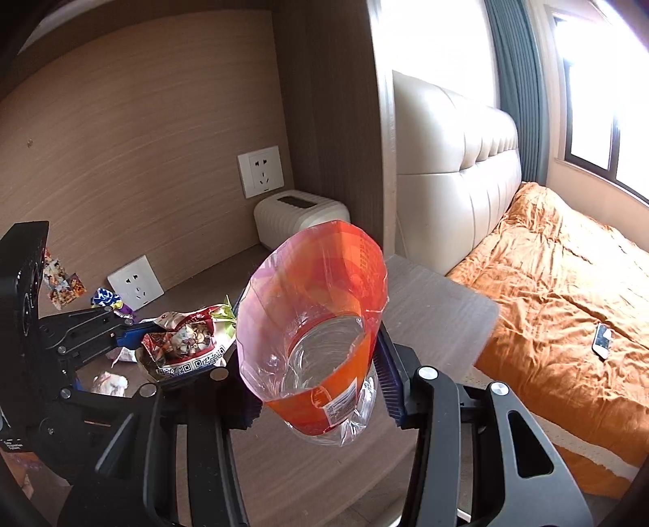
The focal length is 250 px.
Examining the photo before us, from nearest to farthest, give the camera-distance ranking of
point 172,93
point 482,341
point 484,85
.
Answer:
point 482,341
point 172,93
point 484,85

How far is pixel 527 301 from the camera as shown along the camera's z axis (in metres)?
0.582

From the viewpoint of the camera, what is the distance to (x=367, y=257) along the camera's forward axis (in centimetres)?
9.2

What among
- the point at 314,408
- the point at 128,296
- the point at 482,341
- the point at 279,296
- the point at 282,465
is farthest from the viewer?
the point at 128,296

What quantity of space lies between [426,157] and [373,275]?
0.529 metres

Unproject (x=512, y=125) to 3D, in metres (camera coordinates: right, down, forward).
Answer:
(1.303, -0.978, 1.136)

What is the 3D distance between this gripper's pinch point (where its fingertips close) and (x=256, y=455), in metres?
0.155

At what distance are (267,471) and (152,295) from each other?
1.172 feet

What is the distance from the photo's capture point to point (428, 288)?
338 millimetres

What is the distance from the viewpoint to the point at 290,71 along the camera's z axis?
0.341m

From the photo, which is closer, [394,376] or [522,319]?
[394,376]

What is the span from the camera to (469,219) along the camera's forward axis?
2.134ft

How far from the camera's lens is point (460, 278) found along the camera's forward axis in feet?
2.047

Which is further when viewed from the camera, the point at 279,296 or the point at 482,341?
the point at 482,341

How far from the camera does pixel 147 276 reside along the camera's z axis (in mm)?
354

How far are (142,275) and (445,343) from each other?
469mm

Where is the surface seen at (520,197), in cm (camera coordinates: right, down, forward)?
(116.6, -41.0, 109.1)

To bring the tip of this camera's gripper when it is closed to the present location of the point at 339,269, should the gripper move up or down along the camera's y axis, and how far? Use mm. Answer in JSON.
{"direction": "up", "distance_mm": 35}

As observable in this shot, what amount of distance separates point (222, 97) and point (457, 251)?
2.246ft

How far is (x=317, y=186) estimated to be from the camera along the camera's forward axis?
1.446ft

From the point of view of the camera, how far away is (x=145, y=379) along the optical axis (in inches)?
9.34

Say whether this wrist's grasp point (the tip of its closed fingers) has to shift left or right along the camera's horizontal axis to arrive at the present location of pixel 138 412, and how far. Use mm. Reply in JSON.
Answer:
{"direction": "left", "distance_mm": 57}

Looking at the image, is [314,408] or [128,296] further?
[128,296]

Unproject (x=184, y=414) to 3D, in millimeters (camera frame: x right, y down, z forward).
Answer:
(-45, 48, 61)

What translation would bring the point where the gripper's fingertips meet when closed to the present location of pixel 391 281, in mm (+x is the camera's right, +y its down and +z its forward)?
(100, -15, 230)

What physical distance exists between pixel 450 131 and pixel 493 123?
582mm

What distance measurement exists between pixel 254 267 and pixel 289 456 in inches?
12.41
